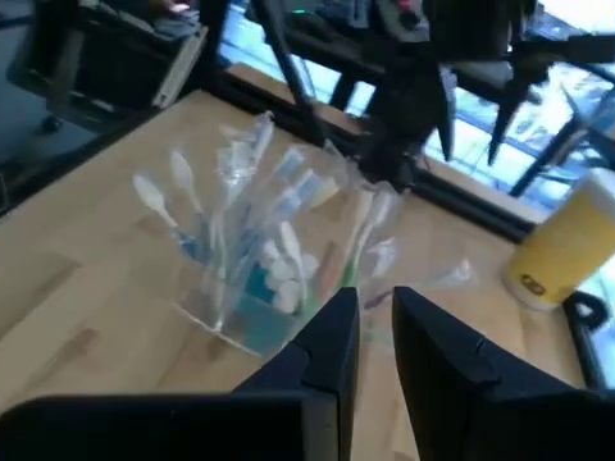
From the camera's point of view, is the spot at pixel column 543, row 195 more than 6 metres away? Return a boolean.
false
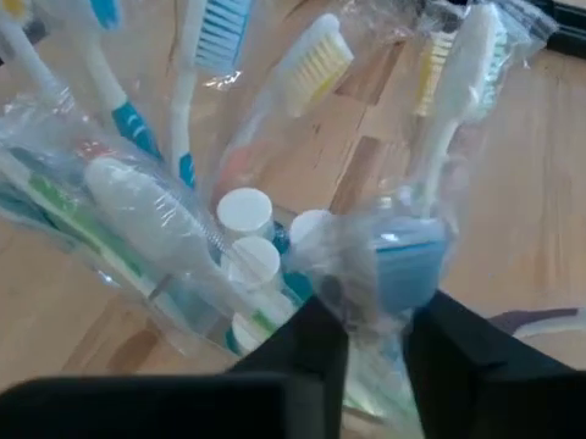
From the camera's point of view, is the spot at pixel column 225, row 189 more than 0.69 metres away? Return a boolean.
false
